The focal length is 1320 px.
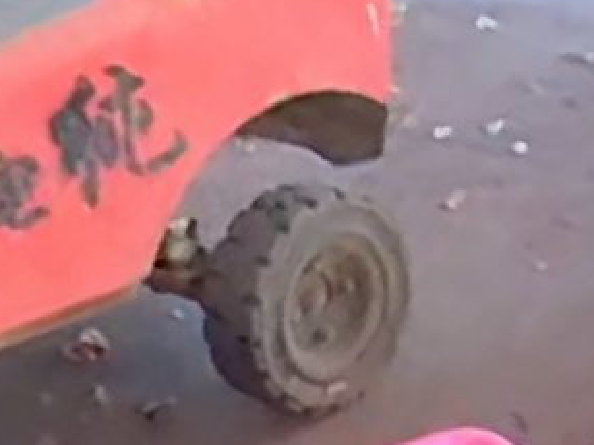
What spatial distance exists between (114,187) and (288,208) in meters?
0.300

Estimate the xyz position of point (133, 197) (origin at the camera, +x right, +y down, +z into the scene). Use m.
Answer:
(-0.187, -0.028, 1.577)

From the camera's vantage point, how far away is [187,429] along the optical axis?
1783 millimetres

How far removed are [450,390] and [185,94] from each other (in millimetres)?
649

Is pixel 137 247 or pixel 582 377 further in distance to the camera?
pixel 582 377

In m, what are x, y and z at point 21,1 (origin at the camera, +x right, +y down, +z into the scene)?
(-0.293, -0.239, 1.493)

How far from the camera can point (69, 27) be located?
1507 millimetres

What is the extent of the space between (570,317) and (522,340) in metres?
0.125

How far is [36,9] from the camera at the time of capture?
1509 mm

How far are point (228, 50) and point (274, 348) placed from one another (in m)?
0.394

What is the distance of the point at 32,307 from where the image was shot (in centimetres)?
149.1

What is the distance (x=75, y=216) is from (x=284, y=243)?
342mm

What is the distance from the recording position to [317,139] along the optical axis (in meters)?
2.286

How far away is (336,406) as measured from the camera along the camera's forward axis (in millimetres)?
1824

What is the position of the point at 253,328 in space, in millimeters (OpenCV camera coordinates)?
(-55, 139, 1750)

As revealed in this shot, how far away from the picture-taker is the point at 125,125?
5.106 feet

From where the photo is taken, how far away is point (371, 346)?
1925mm

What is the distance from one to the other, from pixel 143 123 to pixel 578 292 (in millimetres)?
948

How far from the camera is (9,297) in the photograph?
1.469 m

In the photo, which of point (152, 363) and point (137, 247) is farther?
point (152, 363)
